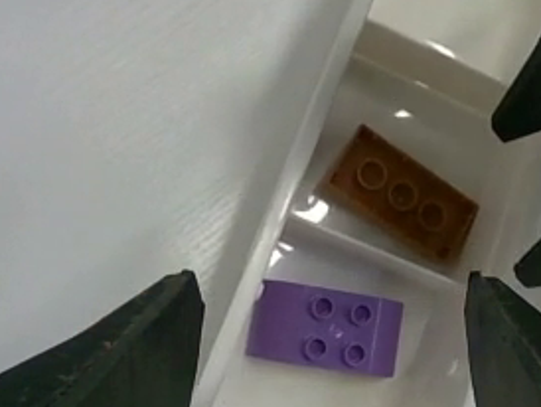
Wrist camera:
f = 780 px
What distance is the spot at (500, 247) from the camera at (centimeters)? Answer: 32.4
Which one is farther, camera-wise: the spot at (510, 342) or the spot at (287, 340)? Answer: spot at (287, 340)
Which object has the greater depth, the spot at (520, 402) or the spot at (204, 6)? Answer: spot at (204, 6)
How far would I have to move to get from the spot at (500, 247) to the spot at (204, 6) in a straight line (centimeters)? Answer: 16.5
